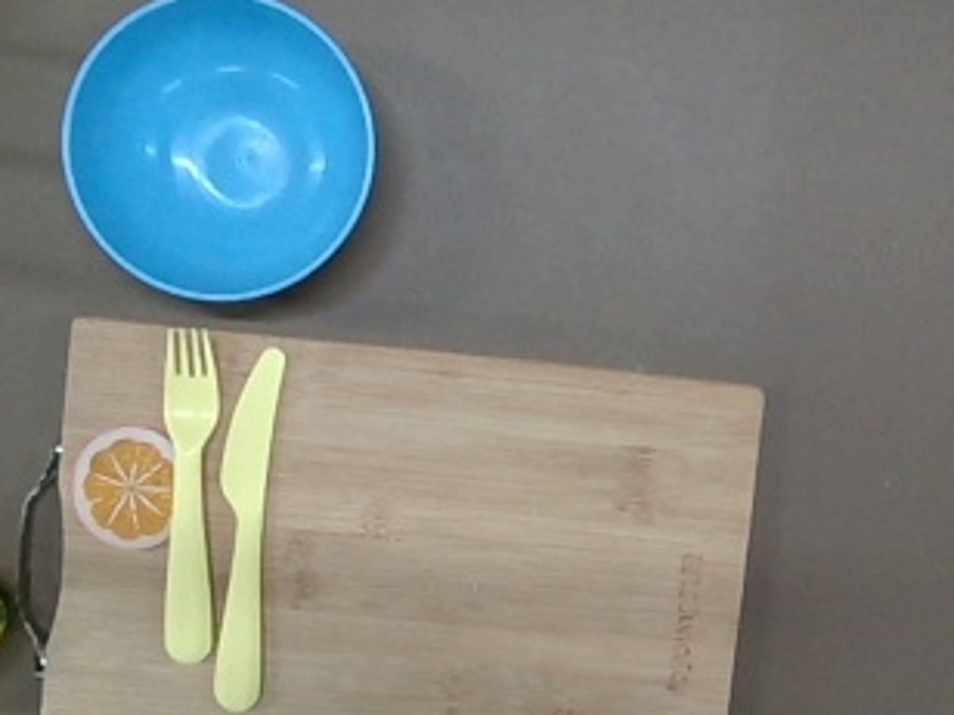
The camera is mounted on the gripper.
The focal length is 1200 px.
Question: Tell me how wide the orange at (119, 484) is.
Answer: Just about 46 millimeters.

